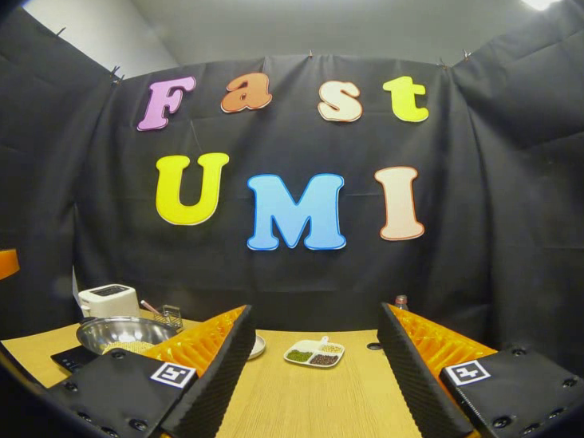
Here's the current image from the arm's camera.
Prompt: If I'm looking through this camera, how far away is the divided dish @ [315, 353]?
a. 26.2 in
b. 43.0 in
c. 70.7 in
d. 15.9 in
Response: a

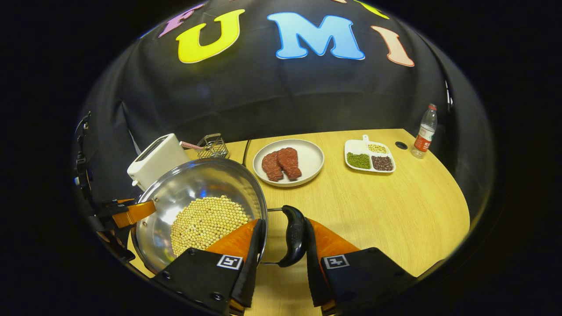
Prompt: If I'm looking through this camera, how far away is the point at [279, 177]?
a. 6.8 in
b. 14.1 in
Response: b

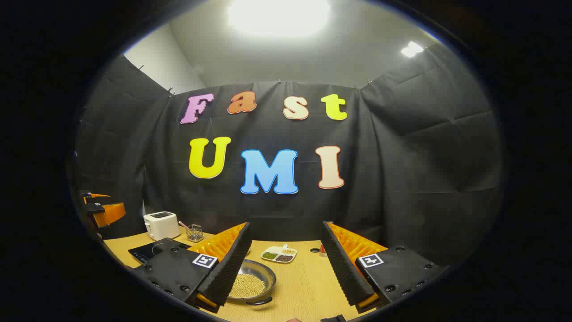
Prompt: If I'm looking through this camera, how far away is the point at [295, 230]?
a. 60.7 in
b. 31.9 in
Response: b

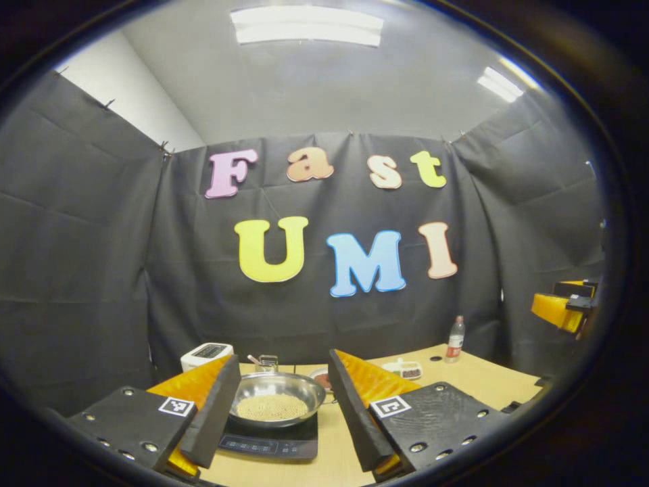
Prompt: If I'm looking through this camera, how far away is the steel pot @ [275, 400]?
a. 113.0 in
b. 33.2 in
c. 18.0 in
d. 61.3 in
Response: c

